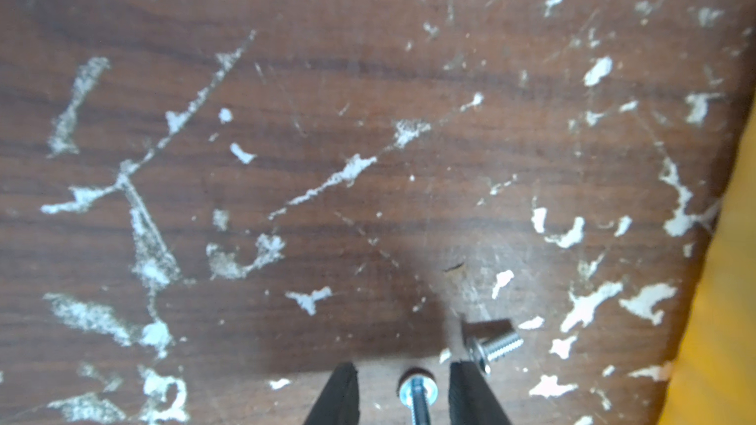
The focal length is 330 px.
In the gripper's frame, the screw seen at (417, 385) sits relative to its pointing line, up or down, at 1 centimetre down.
